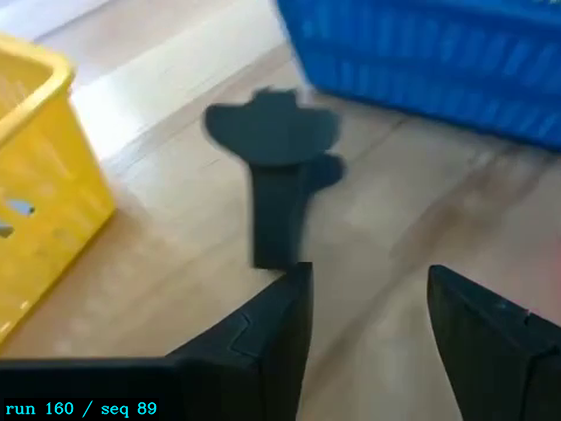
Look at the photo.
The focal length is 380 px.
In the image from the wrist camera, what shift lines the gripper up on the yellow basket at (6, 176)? Left: 9.3 centimeters, up: 3.2 centimeters
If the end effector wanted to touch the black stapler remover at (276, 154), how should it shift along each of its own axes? Left: 2.7 centimeters, up: 3.5 centimeters, forward: 0.9 centimeters
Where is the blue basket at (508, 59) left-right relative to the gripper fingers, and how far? Right: 4.3 centimeters
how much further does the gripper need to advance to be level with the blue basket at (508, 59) 2.9 centimeters
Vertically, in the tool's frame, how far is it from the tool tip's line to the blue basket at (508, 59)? Up: 6.1 centimeters
